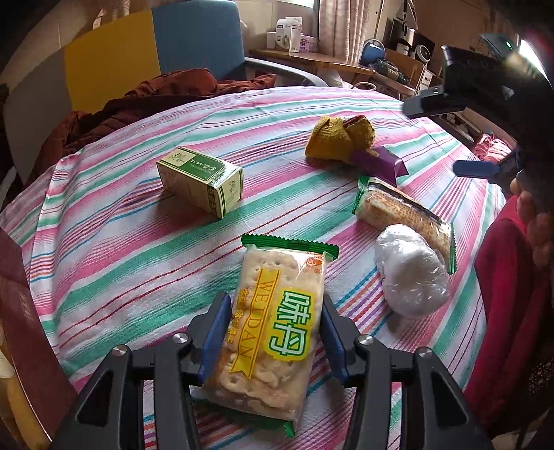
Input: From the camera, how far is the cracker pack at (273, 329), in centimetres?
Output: 9.3 cm
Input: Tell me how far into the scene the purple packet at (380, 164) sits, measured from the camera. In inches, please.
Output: 7.1 in
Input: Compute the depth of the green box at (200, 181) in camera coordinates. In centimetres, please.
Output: 13.9 cm
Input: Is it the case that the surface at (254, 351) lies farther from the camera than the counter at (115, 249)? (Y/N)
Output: N
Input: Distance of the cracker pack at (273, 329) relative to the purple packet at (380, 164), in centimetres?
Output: 18.1 cm
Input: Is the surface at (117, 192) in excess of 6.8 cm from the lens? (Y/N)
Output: Y
